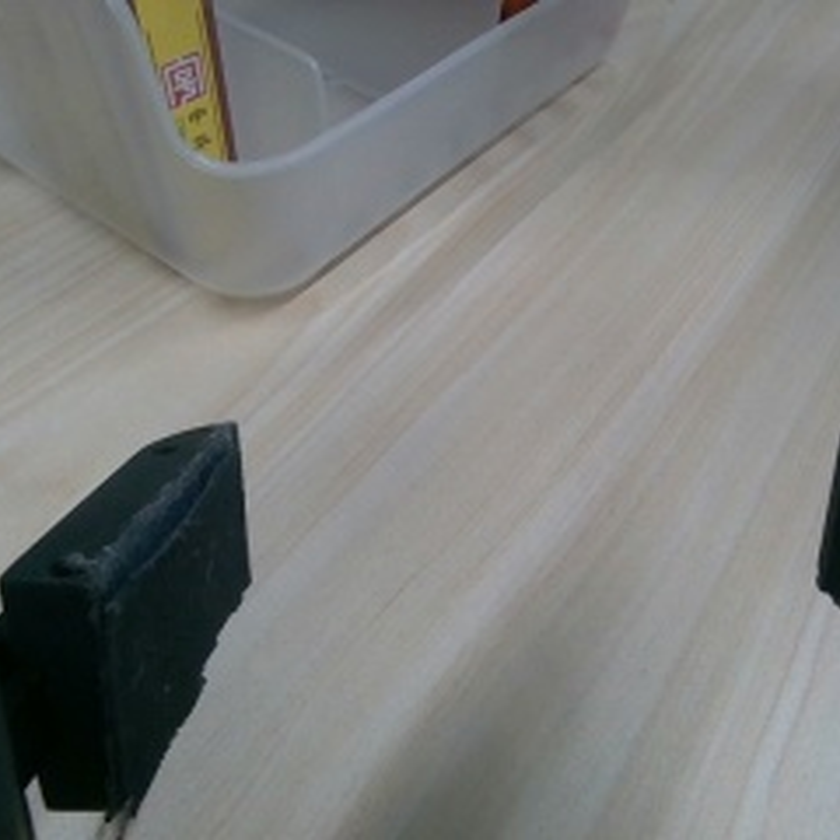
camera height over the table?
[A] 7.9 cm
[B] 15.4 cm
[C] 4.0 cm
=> [B] 15.4 cm
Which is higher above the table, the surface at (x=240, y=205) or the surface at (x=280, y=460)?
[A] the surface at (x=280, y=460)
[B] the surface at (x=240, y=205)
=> [B] the surface at (x=240, y=205)
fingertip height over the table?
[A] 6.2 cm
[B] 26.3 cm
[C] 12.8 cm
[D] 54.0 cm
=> [A] 6.2 cm
